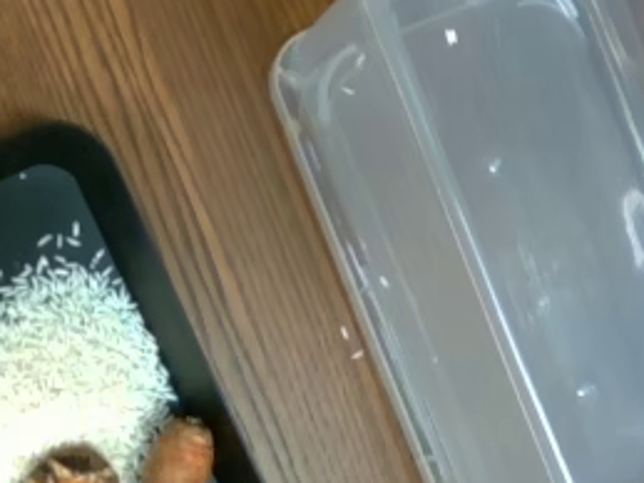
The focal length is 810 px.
Tell me if the point at column 167, row 389 is beyond 800mm from the camera. -> No
Range to the point at column 535, row 68? (in mm) No need to be exact. -> 425mm
What depth would a depth sensor at the camera report for the point at column 515, row 265? (in mm) No need to be exact. -> 414mm
Of the point at column 441, row 362 and the point at column 471, row 339, which sits deeper in the scene? -> The point at column 441, row 362
Depth of the point at column 78, row 466 from the viewer? (in mm) No need to be exact. -> 312mm
Is the point at column 257, row 285 less than 200mm from the camera? -> No
